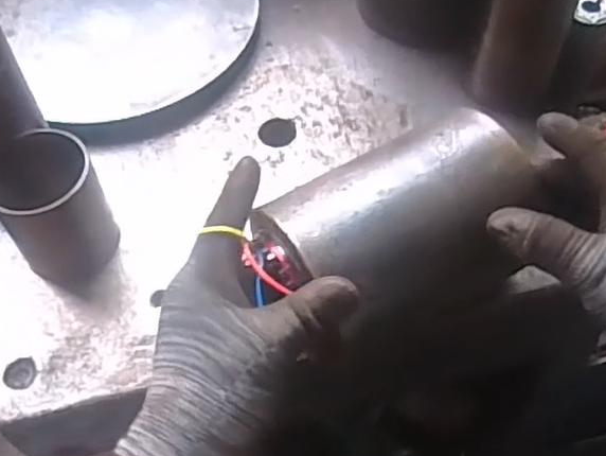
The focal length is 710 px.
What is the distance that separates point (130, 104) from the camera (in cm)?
57.0

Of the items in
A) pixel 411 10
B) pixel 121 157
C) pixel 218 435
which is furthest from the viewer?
pixel 411 10

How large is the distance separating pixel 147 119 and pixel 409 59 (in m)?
0.233

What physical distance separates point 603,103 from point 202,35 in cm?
40.9

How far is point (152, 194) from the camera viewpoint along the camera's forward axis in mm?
553

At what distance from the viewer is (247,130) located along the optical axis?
22.71 inches

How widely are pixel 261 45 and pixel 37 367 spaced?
338 mm

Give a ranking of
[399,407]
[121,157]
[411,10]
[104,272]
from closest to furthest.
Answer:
1. [104,272]
2. [121,157]
3. [411,10]
4. [399,407]

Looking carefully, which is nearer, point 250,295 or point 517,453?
point 250,295

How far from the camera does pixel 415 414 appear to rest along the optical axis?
0.800 metres

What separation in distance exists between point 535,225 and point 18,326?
34.3 cm

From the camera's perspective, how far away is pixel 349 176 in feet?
1.365

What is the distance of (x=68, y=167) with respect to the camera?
0.462 m

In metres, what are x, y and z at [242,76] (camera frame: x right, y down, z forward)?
(-0.053, -0.130, 0.611)

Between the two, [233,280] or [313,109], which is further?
[313,109]

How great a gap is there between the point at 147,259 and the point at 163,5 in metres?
0.240

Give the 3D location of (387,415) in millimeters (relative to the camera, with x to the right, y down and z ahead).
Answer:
(94, 210, 798)

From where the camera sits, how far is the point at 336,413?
791 mm

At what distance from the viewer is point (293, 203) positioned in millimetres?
404

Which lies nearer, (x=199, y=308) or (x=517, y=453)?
(x=199, y=308)

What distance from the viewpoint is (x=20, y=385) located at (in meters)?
0.466

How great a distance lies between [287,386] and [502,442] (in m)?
0.264

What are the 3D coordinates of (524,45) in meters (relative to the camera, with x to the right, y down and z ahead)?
(0.167, -0.138, 0.535)
